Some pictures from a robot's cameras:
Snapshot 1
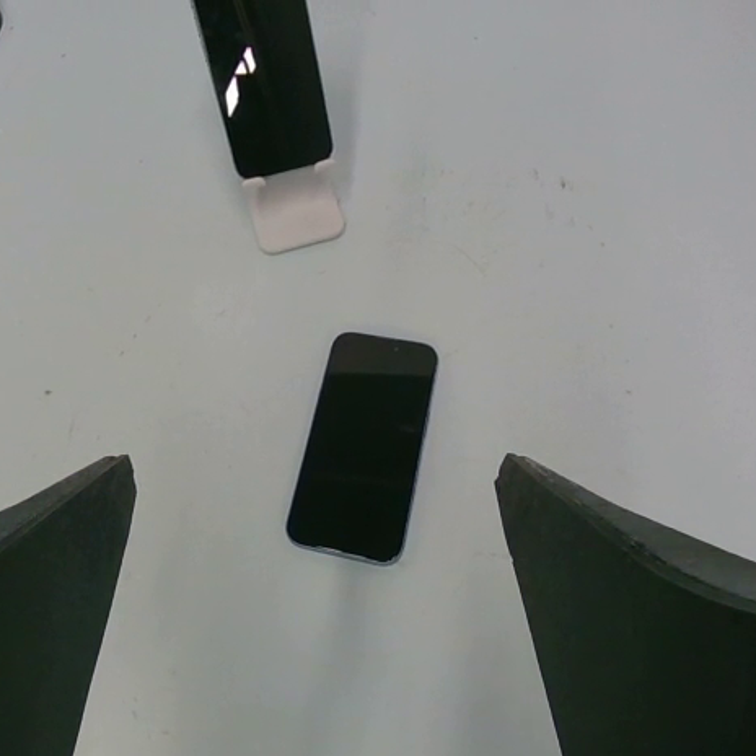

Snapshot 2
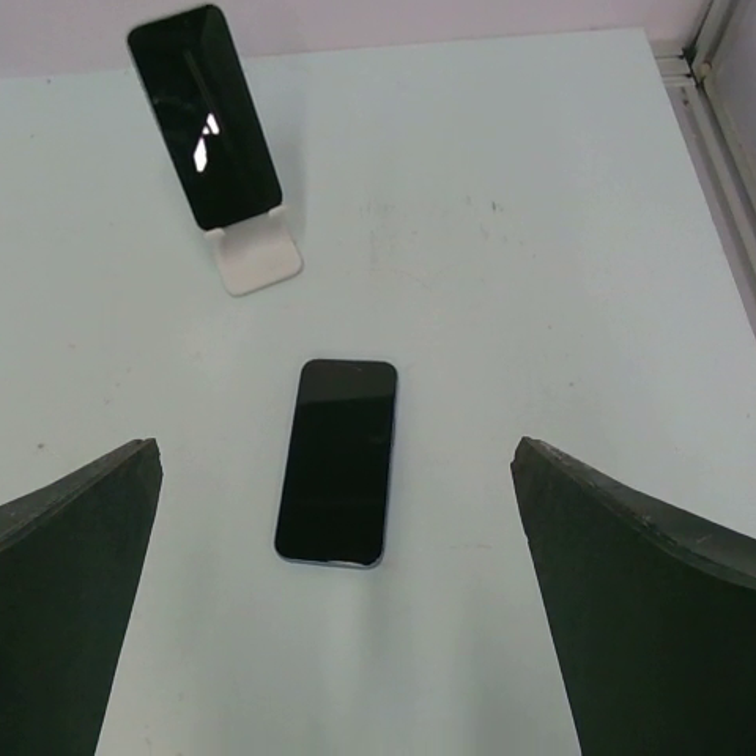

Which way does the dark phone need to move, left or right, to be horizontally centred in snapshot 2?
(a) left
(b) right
b
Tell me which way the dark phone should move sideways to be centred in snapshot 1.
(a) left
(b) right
b
